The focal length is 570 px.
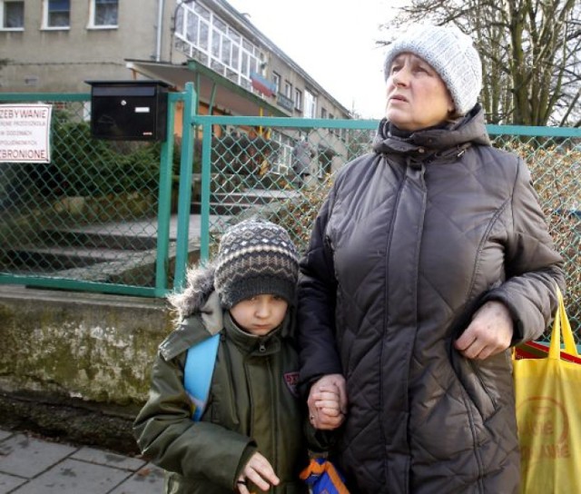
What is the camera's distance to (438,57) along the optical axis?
1.42 meters

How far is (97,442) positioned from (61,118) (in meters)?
2.06

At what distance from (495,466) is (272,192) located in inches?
77.8

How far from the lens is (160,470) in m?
3.11

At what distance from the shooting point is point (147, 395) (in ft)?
10.7

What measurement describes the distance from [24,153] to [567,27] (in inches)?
462

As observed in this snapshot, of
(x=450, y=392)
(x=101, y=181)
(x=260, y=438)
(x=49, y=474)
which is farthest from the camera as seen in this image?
(x=101, y=181)

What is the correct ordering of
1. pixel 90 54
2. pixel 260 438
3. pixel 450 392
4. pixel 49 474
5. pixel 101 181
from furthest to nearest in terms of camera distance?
pixel 90 54 → pixel 101 181 → pixel 49 474 → pixel 260 438 → pixel 450 392

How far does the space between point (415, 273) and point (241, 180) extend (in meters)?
1.84

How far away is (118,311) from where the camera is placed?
327cm

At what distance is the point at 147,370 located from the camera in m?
3.28

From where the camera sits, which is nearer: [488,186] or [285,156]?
[488,186]

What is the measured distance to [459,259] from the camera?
1.34 meters

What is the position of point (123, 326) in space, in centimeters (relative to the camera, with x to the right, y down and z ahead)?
(-95, 45, 327)

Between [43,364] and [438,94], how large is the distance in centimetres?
293

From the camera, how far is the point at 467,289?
136 cm

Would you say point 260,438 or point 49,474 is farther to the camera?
point 49,474

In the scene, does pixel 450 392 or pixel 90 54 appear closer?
pixel 450 392

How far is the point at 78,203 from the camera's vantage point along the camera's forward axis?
148 inches

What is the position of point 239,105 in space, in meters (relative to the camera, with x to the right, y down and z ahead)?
(-1.73, -4.76, 19.33)

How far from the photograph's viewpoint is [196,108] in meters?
3.42

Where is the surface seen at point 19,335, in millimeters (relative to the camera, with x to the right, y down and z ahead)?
(-1637, 535, 3467)

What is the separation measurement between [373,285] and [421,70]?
57cm
